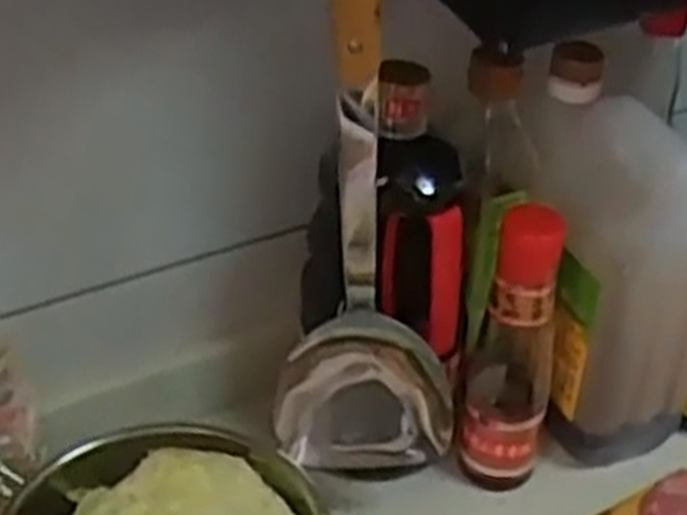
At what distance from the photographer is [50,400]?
0.62 metres

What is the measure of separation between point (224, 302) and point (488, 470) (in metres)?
0.19

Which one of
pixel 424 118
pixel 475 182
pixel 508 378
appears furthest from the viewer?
pixel 508 378

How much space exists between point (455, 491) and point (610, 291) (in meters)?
0.16

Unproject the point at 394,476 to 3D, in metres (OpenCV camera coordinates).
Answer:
(0.031, 0.132, 0.649)

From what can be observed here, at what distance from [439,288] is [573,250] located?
7.8cm

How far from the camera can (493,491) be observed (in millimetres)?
644

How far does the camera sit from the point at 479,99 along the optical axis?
0.61m

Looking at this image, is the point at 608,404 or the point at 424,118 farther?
the point at 608,404

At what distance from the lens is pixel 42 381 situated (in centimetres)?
61.6

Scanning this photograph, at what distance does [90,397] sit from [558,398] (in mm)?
280

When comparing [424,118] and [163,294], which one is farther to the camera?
[163,294]

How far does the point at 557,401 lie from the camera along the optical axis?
0.66 metres

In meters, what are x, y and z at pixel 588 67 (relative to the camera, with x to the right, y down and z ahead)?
(0.143, -0.111, 0.618)

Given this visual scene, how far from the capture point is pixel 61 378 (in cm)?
62.2

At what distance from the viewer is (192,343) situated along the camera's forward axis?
0.66 metres

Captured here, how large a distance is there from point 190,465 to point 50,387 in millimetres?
140

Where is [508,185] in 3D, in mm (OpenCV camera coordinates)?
(96, -42, 620)

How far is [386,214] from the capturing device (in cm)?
55.9

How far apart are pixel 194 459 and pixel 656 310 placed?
268 mm

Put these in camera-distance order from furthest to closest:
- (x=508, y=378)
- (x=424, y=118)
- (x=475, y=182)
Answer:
1. (x=508, y=378)
2. (x=475, y=182)
3. (x=424, y=118)

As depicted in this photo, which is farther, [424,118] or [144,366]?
[144,366]

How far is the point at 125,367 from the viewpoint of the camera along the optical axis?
0.65m
